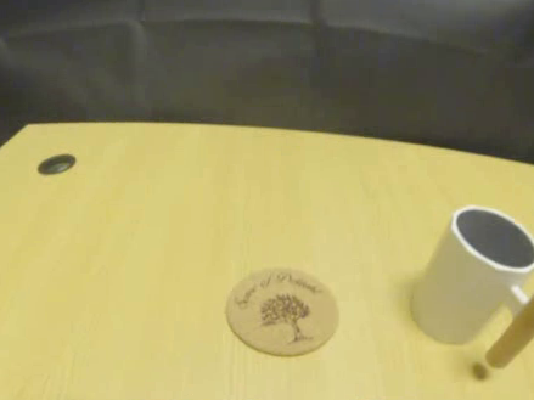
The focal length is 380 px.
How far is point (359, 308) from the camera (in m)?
0.351
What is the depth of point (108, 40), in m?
0.613
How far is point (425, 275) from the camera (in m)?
0.331
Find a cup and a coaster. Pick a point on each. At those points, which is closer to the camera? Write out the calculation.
Cup: pixel (485, 265), depth ≈ 25.5 cm
Coaster: pixel (280, 308), depth ≈ 34.1 cm
Depths: 25.5 < 34.1
Closer: cup
